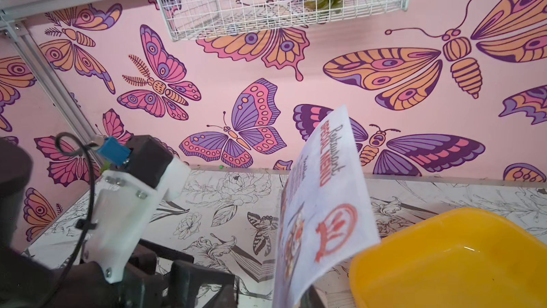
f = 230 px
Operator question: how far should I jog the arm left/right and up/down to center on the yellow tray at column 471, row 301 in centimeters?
27.8 centimeters to the right and 20.5 centimeters down
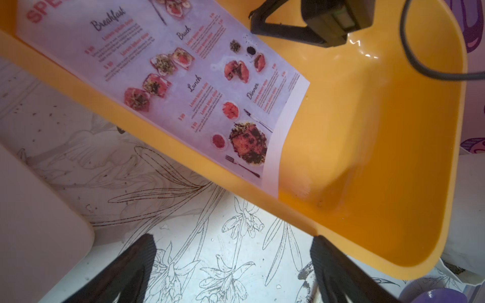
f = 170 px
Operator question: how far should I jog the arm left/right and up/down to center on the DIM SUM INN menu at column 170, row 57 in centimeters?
5.4 centimeters to the left and 8.7 centimeters up
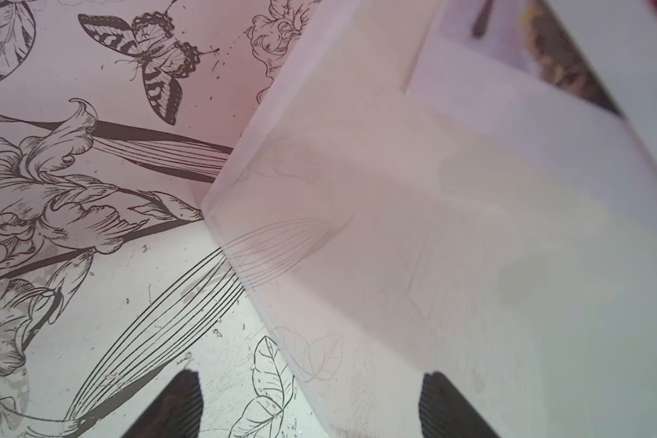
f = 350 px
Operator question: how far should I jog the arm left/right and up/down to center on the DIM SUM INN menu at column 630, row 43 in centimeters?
5.0 centimeters to the right and 8.2 centimeters up
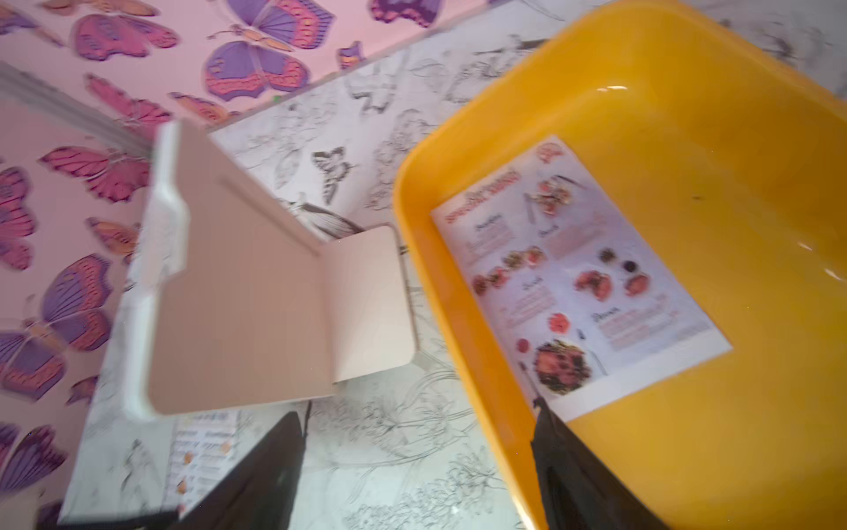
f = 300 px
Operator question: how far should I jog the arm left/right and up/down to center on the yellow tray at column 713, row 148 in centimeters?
22.9 centimeters to the right and 5.7 centimeters up
